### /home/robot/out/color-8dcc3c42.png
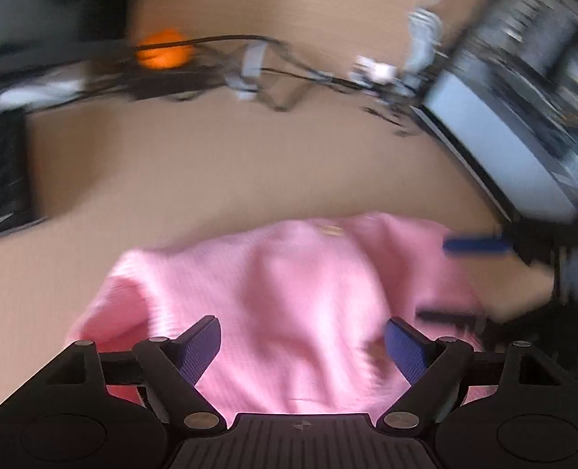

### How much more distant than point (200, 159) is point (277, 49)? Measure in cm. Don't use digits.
twelve centimetres

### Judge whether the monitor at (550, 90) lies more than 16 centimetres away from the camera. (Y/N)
Y

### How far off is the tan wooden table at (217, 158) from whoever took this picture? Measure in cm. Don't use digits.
thirty-five centimetres

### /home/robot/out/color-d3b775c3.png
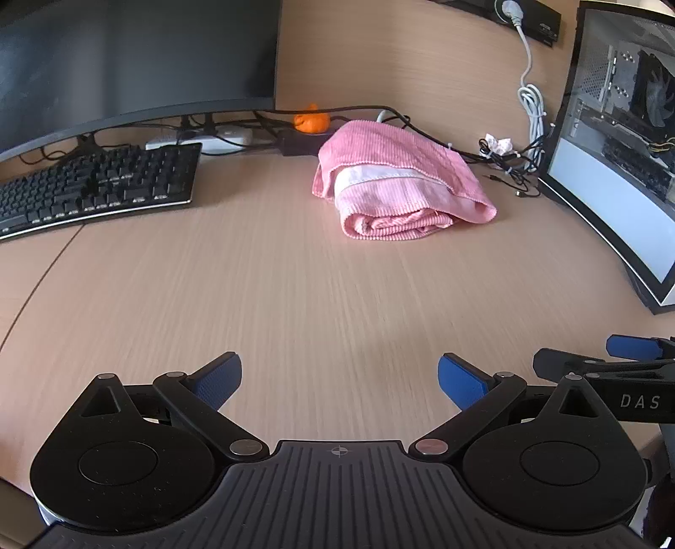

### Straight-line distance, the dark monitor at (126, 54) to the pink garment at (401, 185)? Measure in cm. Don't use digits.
forty-one centimetres

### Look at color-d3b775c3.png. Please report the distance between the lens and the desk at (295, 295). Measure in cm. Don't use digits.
twenty-six centimetres

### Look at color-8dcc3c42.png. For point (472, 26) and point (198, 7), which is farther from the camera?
point (472, 26)

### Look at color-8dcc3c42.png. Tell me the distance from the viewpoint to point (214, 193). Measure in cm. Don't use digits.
thirty-two centimetres

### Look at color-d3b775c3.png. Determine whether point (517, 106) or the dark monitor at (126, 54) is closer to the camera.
the dark monitor at (126, 54)

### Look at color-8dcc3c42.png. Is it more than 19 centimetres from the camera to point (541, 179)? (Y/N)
Y

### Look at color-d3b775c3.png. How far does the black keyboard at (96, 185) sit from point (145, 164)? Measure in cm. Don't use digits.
seven centimetres

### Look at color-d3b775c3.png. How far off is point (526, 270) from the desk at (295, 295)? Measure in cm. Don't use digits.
twenty-five centimetres

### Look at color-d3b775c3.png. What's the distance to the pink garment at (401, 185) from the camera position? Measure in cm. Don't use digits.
thirty-three centimetres

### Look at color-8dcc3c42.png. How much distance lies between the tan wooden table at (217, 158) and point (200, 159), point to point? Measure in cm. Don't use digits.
two centimetres

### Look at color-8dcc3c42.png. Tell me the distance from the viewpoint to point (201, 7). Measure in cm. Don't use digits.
thirty-six centimetres

